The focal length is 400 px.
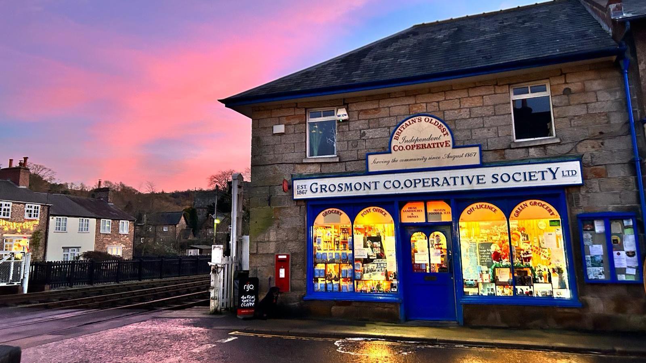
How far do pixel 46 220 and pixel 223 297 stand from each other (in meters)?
31.9

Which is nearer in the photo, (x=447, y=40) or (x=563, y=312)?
(x=563, y=312)

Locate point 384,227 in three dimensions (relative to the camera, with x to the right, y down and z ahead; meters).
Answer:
(1.58, 1.17, 10.21)

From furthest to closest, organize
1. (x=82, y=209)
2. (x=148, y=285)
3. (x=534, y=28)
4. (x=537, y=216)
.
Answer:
(x=82, y=209)
(x=148, y=285)
(x=534, y=28)
(x=537, y=216)

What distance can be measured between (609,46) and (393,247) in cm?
657

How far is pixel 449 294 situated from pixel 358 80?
5.85m

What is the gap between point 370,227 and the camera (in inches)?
407

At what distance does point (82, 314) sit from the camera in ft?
39.6

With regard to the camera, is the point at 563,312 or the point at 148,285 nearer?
the point at 563,312

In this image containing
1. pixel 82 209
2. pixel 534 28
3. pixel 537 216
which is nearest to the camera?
pixel 537 216

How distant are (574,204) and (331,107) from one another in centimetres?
630

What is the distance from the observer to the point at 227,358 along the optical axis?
6812mm

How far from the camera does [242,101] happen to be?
444 inches

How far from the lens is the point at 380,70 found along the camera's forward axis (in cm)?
1095

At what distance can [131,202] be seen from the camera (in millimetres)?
77312

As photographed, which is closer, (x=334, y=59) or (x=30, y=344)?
(x=30, y=344)

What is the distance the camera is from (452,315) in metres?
9.42

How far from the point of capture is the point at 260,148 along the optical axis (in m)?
11.3

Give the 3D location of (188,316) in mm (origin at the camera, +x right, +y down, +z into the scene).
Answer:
(-3644, 3666, 10820)

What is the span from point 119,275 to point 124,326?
16.8 metres

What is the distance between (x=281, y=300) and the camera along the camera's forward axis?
1045cm

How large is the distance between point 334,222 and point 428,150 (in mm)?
3057

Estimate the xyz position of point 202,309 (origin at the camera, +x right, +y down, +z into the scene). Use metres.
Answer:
(-3.67, 3.91, 12.17)
